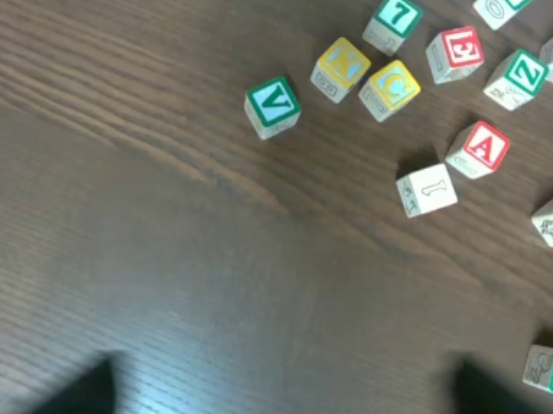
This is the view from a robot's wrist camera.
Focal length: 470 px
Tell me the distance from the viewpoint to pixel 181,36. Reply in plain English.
The camera is separated from pixel 181,36 by 36.3cm.
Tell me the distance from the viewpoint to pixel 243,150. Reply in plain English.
The camera is separated from pixel 243,150 by 35.5cm.
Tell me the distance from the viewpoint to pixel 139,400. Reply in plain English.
The camera is separated from pixel 139,400 by 32.3cm.
